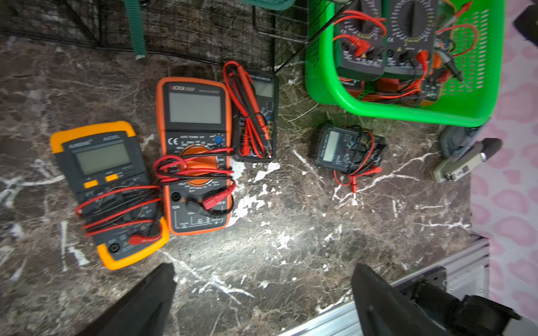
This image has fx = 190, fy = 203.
jaw alignment to the black multimeter at [264, 81]:
0.2 cm right / 7.1 cm up
lateral gap from the fingertips to the orange multimeter at [193, 172]:
7.8 cm left
vertical fingertip jog to the yellow multimeter at [98, 154] in wrist frame:
1.2 cm up
